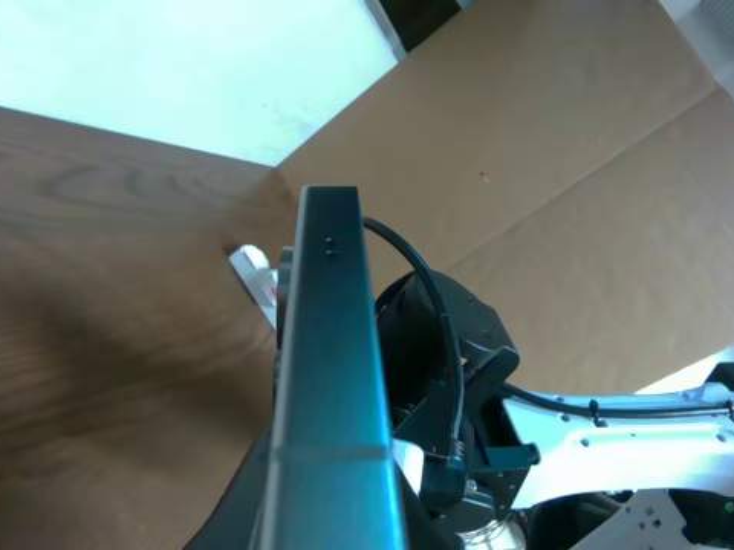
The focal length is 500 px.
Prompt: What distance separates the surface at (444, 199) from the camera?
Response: around 1042 mm

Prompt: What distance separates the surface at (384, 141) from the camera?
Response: around 1065 mm

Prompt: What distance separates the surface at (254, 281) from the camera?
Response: around 729 mm

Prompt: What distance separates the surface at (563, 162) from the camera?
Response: around 978 mm

